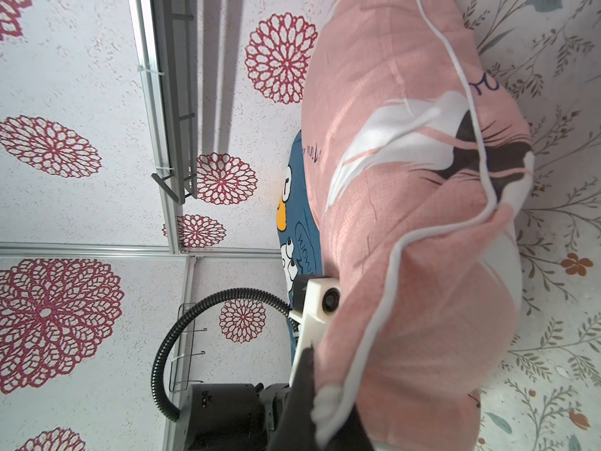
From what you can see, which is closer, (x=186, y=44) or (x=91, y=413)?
(x=186, y=44)

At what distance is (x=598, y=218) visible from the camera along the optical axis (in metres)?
0.18

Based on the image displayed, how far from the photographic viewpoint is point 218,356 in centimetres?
88.6

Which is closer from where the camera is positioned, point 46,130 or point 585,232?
point 585,232

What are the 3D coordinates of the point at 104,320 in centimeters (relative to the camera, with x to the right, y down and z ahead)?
(-62.4, 28.3, 86.8)

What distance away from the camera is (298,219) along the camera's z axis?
64.0 cm

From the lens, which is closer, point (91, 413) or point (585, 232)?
point (585, 232)

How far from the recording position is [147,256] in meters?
1.01

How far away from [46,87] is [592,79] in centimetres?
81.1

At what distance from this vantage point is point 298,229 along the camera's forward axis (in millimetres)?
646

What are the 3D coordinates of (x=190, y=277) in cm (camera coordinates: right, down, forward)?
(-41.2, 18.4, 99.6)

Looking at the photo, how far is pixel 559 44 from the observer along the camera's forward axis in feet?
0.69

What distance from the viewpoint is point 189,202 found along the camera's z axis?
0.84 metres

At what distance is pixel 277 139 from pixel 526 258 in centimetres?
58.6

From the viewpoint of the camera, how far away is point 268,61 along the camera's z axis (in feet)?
1.73

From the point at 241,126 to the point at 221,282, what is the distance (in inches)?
23.86

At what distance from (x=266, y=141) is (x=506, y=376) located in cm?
64.2

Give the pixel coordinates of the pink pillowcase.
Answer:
(411, 234)
